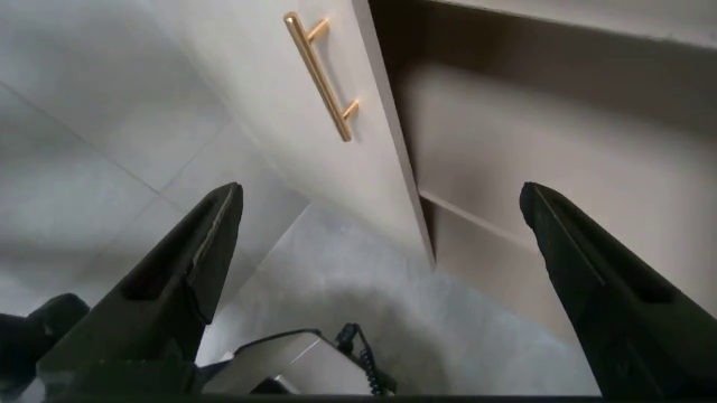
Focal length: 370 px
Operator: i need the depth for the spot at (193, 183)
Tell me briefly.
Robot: It's roughly 740 millimetres from the lens.
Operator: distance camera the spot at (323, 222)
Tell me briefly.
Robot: The depth is 1019 millimetres.
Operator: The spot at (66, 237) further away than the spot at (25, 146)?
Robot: Yes.
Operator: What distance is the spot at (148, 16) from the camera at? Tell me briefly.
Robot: Looks like 539 millimetres.
